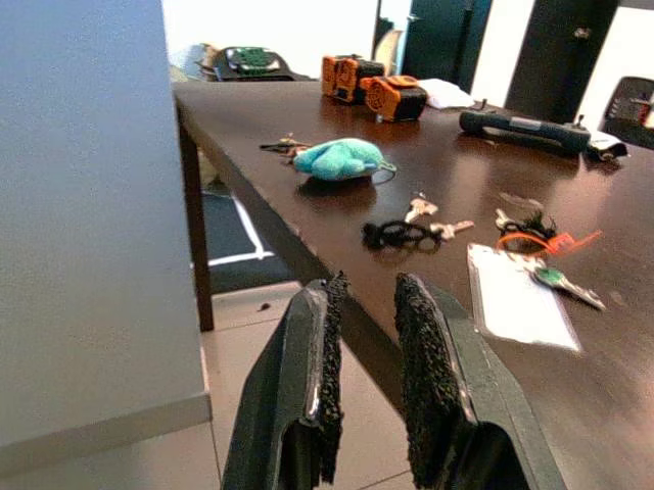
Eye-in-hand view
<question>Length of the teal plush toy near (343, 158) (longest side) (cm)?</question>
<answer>10.0 centimeters.</answer>
